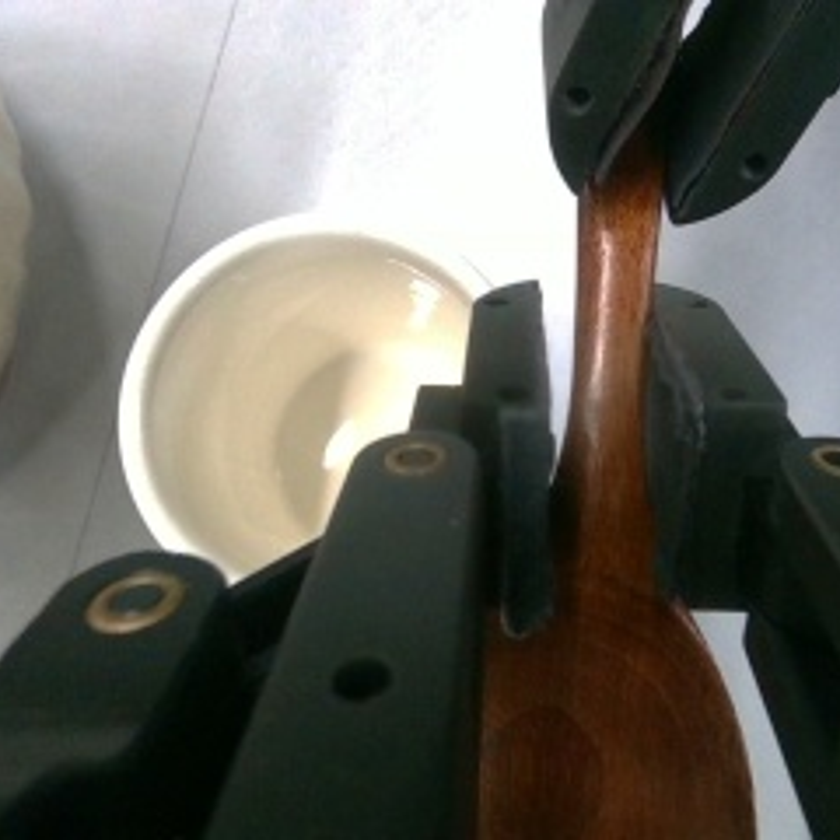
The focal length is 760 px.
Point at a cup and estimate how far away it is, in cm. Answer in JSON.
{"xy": [302, 390], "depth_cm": 18.4}
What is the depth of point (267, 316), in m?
0.14
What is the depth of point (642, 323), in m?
0.09
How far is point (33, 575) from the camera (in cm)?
17.6
